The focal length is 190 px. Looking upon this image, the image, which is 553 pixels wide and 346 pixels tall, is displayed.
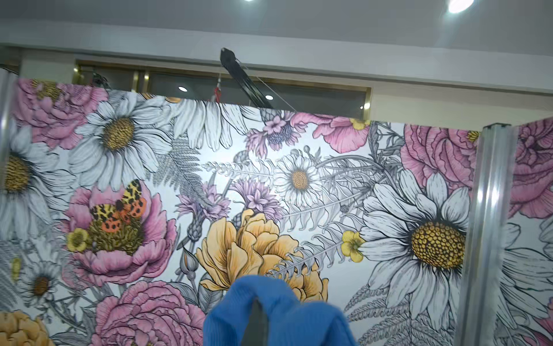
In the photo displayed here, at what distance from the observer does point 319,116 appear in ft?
1.552

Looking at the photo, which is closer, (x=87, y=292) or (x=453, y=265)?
(x=453, y=265)

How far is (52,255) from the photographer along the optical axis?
0.517 meters

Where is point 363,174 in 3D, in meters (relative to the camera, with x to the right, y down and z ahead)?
(0.221, -0.016, 0.459)

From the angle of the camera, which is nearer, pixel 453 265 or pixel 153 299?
pixel 453 265

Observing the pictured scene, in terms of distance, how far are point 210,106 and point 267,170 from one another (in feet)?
0.704

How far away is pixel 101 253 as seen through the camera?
0.508 meters

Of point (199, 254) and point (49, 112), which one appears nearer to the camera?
point (199, 254)

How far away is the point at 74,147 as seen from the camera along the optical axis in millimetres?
519

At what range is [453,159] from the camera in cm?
44.2

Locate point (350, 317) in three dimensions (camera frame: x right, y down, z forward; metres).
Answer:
(0.186, 0.294, 0.448)

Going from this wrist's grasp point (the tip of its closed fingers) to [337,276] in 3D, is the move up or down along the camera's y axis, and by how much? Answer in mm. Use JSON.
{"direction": "down", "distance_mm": 157}

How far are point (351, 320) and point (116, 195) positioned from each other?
25.76 inches

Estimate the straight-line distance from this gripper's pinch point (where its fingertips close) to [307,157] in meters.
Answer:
0.402

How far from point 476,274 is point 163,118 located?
787mm

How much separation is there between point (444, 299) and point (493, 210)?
20.4cm

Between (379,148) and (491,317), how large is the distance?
384 millimetres

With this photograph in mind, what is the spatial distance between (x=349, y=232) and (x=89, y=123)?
28.45 inches

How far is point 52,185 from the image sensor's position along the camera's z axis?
20.50 inches

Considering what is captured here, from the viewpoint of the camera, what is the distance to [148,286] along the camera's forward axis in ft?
1.626

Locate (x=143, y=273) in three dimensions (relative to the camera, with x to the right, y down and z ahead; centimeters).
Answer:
(-32.7, 22.0, 49.7)

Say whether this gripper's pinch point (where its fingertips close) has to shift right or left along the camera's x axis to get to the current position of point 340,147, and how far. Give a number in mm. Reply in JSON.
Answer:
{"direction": "right", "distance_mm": 168}

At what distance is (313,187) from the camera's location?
468 millimetres

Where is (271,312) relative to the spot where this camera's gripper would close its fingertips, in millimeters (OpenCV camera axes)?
(1, -5, -21)

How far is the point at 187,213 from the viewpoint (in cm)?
49.3
